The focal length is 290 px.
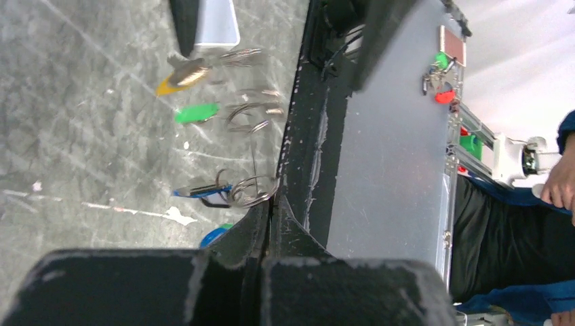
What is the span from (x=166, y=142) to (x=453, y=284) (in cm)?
98.7

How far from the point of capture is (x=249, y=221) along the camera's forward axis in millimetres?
103

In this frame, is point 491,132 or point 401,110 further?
point 491,132

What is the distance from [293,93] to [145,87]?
0.213 metres

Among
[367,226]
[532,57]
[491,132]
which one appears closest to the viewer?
[367,226]

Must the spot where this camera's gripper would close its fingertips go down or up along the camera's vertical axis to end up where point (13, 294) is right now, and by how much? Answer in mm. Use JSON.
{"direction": "down", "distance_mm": 94}

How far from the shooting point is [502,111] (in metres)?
1.659

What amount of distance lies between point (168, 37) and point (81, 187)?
189mm

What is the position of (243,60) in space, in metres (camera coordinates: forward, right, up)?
(0.392, -0.058, 0.139)

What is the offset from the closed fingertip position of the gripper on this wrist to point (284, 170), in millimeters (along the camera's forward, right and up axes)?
(283, 3, 10)

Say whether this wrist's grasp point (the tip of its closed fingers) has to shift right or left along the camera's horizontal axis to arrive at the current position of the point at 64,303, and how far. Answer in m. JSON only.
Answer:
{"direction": "left", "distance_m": 0.017}

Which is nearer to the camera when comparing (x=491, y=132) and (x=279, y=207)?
(x=279, y=207)

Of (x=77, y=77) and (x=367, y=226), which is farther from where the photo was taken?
(x=367, y=226)

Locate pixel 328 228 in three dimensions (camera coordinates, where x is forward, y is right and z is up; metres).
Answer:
(0.478, 0.068, -0.104)

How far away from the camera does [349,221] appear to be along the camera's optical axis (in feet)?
1.676

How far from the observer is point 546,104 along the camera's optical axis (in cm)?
153.2

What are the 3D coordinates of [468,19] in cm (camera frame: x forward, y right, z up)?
(104.4, 65.7, 52.4)

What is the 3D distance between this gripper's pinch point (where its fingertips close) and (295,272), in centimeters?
11.7

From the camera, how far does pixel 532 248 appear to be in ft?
2.798

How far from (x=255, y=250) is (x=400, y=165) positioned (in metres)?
0.593

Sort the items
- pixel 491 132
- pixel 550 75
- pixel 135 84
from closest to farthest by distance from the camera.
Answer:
pixel 135 84 → pixel 491 132 → pixel 550 75

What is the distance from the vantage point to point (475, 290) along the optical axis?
36.97 inches

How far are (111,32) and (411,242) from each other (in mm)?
639

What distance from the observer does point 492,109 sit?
65.43 inches

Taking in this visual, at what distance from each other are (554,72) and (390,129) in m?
1.290

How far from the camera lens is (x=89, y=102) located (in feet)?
0.947

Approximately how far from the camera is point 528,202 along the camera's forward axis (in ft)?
3.009
